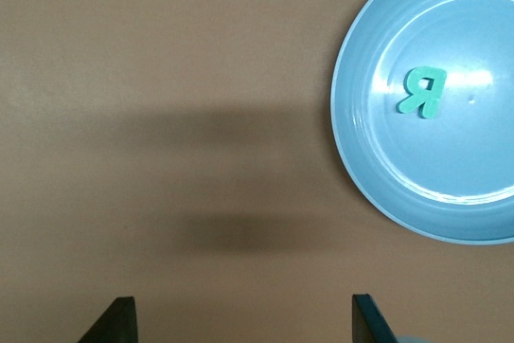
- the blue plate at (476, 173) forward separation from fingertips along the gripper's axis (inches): 3.9
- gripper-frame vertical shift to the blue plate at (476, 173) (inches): up 1.7
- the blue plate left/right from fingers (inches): right 6.3
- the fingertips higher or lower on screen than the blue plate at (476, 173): lower
